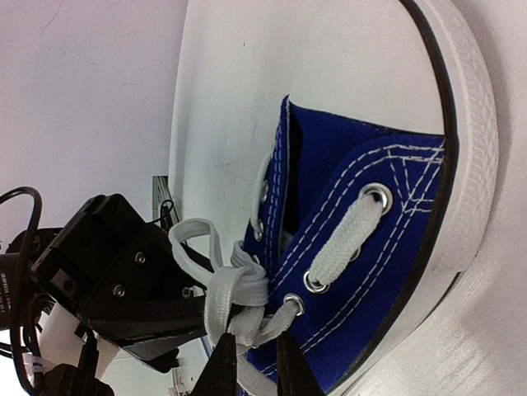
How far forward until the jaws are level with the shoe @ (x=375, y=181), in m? Looks like 0.005 m.
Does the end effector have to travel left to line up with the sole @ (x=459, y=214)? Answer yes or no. no
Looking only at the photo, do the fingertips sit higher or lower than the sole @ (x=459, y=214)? In the photo, the fingertips appear lower than the sole @ (x=459, y=214).
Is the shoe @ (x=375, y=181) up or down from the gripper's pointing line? Shift up.
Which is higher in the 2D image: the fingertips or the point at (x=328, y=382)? In the 2D image, the fingertips appear higher than the point at (x=328, y=382).
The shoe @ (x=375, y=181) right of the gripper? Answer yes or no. yes
